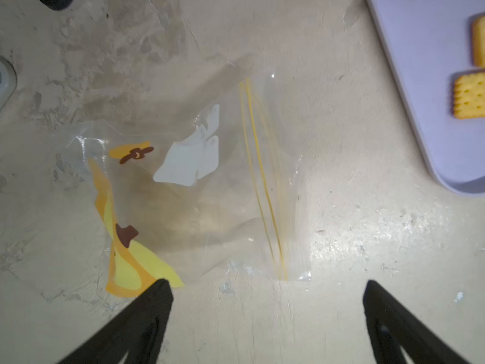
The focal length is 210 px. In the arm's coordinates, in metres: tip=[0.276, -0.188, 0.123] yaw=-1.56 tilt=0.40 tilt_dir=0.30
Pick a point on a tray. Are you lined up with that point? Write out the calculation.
Tray: pixel (430, 130)
Where the gripper would land: (283, 220)
Gap right in the image ≈ 0.129 m
Gap up in the image ≈ 0.079 m
Image right, in the arm's axes = (cos(yaw), sin(yaw)) = (cos(-1.56), sin(-1.56)) = (0.011, -1.000)
Image up, in the arm's axes = (-sin(yaw), cos(yaw)) = (1.000, 0.011)
Move = gap right × image right + gap up × image up = 0.129 × (0.011, -1.000) + 0.079 × (1.000, 0.011) = (0.080, -0.128) m
Goal = tip + move = (0.276, -0.188) + (0.080, -0.128) = (0.356, -0.316) m
Distance to move = √(0.080² + (-0.128)²) = 0.151 m
Lined up (within 0.02 m)? 0.151 ≥ 0.02, so no
